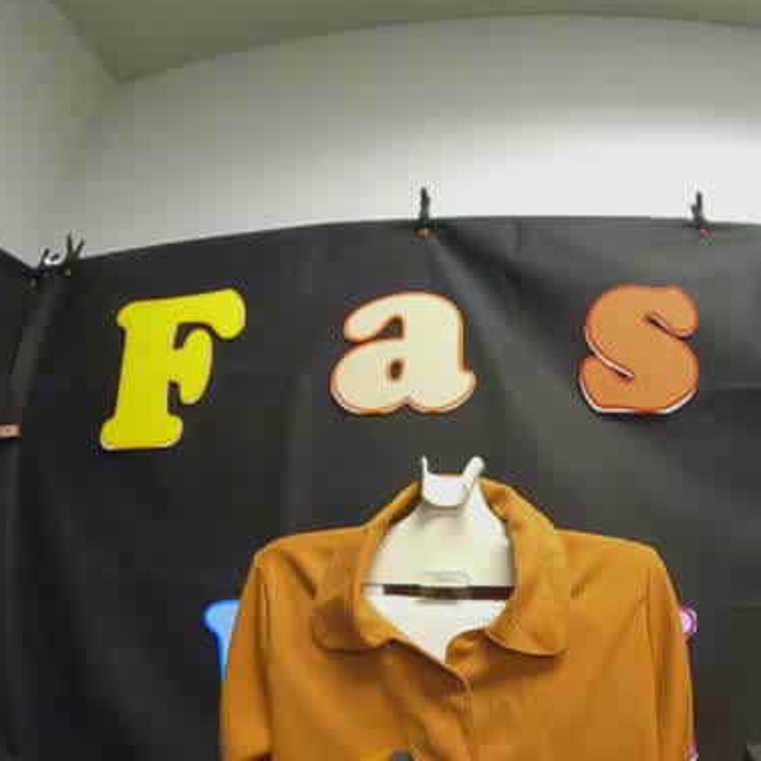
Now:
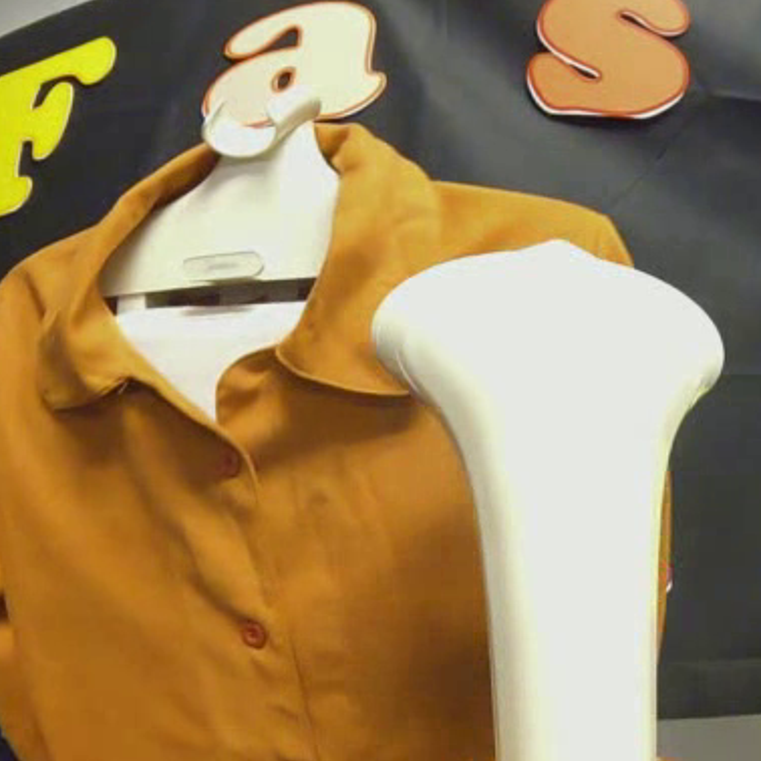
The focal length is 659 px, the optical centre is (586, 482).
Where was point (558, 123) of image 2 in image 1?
[604, 419]
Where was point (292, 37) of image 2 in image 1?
[397, 326]
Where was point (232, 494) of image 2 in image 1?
[454, 702]
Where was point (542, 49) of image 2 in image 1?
[590, 352]
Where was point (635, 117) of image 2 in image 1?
[660, 412]
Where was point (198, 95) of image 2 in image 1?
[326, 372]
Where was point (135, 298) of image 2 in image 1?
[376, 586]
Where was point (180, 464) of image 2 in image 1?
[421, 685]
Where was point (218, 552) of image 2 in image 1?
[443, 732]
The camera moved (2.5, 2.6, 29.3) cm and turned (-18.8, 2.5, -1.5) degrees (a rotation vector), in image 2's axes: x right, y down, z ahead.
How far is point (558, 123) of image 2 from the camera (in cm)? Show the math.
In image 1: (604, 419)
Lens distortion: too large to triangulate
Depth ≈ 64.2 cm
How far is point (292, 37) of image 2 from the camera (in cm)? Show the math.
In image 1: (397, 326)
Lens distortion: too large to triangulate
Depth ≈ 57.4 cm
